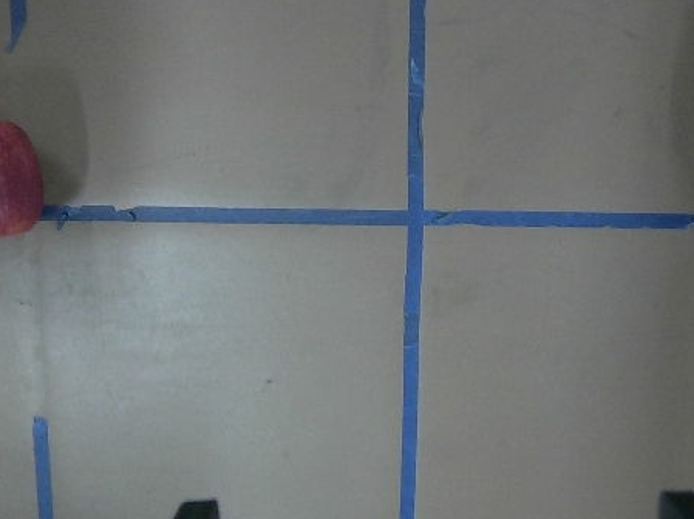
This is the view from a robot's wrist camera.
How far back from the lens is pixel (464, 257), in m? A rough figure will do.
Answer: Roughly 0.45 m from the viewpoint.
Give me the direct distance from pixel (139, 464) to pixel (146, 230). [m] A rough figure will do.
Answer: About 0.16 m apart.
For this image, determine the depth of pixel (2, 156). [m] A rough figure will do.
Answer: 0.41 m, roughly.
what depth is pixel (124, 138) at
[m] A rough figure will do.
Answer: Its depth is about 0.45 m.
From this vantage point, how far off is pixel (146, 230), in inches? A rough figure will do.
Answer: Somewhere near 18 in.
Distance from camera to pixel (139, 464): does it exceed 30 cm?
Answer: yep
